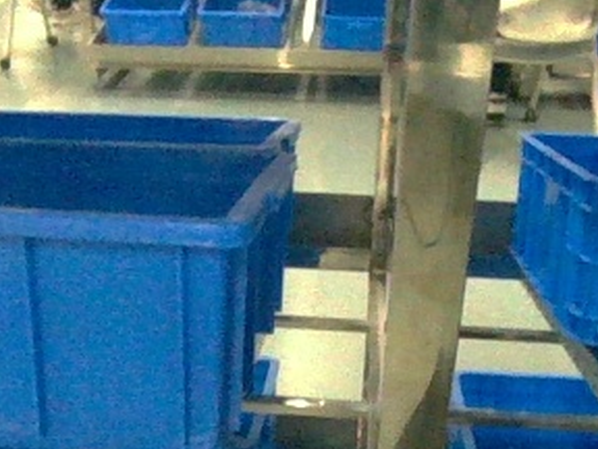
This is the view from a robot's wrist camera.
From where the picture was taken, the rack post at [428, 321] is about 42.9 cm away.
The Euclidean distance from point [493, 21] to the rack post at [428, 321] measures 14.8 cm.
Looking at point [212, 387] and point [542, 196], what sits nearer the lens is point [212, 387].
As far as I can tell, point [148, 362] is 54.4 cm from the camera.
Comparing point [219, 377] with point [574, 321], the object at greater depth is point [574, 321].
From the lens, point [493, 21] is about 37.8 cm away.
Along the camera's viewing axis, point [67, 277] is 53.3 cm out.
Going straight from point [148, 362] to point [219, 377] covers 4.7 cm.
